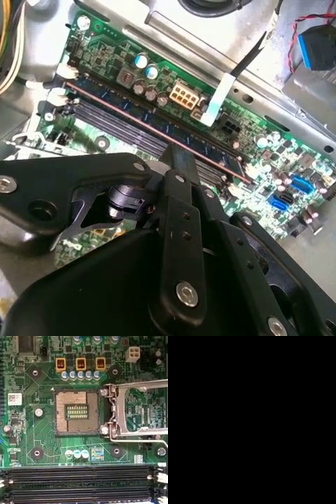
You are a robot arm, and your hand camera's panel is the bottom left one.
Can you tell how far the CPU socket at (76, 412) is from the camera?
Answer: 8.7 inches
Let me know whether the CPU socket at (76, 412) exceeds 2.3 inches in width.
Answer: Nope
